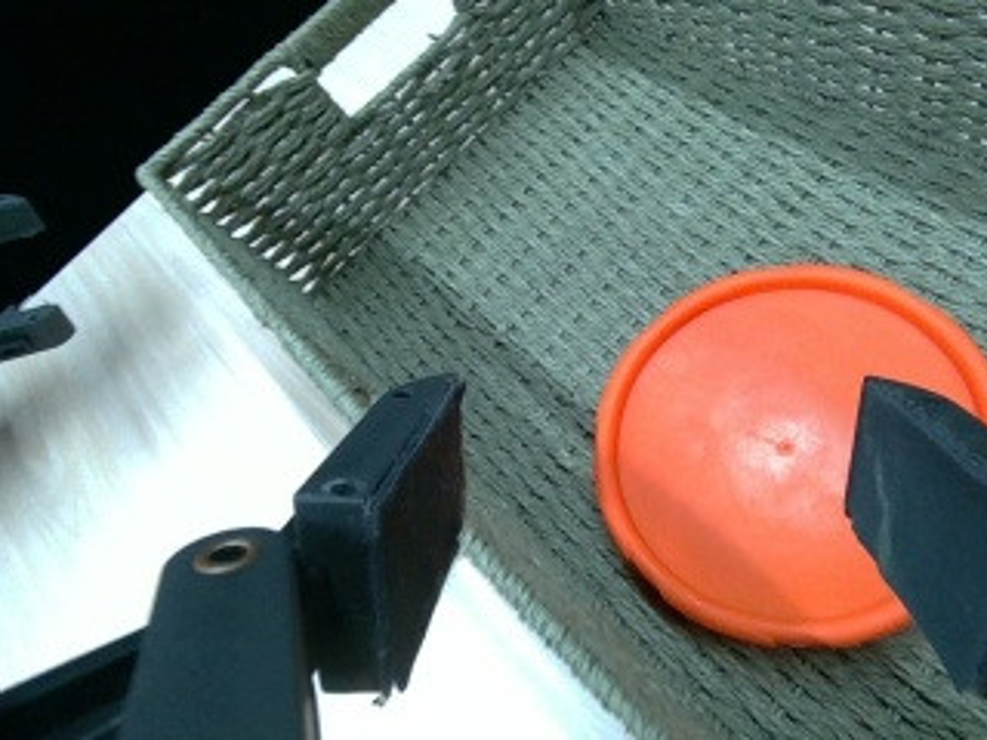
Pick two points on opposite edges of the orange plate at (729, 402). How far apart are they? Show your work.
Physical span ~ 14.6 cm
Edge pixels: (697, 617), (875, 278)
Apparent span = sqrt((875 - 697)**2 + (617 - 278)**2) = 383 px
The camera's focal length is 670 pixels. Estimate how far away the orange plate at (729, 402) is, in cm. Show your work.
Depth = focal length * physical span / apparent span = 670 * 14.6 / 383 = 25.5 cm
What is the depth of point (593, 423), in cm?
30.1
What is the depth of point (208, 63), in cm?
65.0
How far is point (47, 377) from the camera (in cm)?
45.0
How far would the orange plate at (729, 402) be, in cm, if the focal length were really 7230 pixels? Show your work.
Depth = focal length * physical span / apparent span = 7230 * 14.6 / 383 = 275.6 cm
